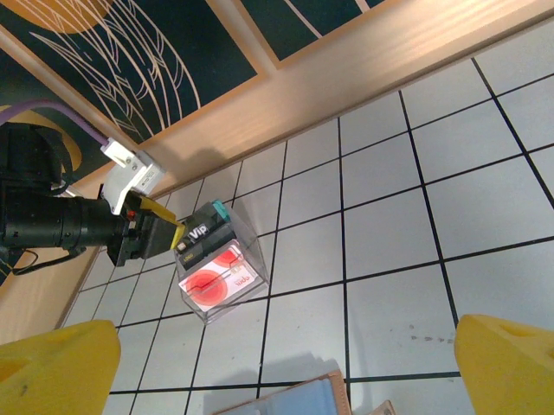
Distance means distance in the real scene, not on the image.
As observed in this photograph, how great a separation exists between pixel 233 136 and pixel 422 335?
49.1 cm

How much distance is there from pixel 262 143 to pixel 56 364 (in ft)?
1.98

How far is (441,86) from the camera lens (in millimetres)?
466

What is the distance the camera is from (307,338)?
0.35m

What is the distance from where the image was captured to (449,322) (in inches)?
11.34

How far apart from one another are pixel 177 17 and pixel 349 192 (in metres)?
0.36

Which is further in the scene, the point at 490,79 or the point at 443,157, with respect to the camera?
the point at 490,79

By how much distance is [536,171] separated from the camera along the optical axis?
1.056 feet

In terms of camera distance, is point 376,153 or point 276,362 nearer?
point 276,362

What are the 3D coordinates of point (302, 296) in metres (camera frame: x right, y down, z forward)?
(0.029, 0.098, 0.389)

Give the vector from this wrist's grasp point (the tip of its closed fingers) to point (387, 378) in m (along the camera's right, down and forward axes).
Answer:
(0.092, 0.109, 0.197)

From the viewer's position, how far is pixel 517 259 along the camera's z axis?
0.941 ft

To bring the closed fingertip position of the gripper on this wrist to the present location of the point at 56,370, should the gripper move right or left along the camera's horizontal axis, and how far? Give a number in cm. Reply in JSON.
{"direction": "left", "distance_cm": 4.8}

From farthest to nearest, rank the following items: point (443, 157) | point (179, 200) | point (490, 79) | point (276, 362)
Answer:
point (179, 200), point (490, 79), point (443, 157), point (276, 362)

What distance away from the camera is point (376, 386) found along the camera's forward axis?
0.952 ft

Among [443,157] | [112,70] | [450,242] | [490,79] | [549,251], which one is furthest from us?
[112,70]

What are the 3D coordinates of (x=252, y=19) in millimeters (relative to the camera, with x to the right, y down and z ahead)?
(-36, -280, 496)

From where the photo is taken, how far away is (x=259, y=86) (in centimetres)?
57.6

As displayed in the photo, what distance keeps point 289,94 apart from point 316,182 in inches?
7.22

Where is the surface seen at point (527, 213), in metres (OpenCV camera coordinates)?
(0.226, 0.003, 0.304)

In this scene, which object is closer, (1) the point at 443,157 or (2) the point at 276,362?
(2) the point at 276,362

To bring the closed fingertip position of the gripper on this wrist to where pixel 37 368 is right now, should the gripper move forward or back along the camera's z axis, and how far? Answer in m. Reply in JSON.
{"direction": "back", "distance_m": 0.026}

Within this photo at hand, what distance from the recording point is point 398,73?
52.8cm

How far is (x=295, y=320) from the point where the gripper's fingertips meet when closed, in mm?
297

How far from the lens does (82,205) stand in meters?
0.38

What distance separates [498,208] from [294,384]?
0.848 ft

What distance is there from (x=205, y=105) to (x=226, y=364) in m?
0.44
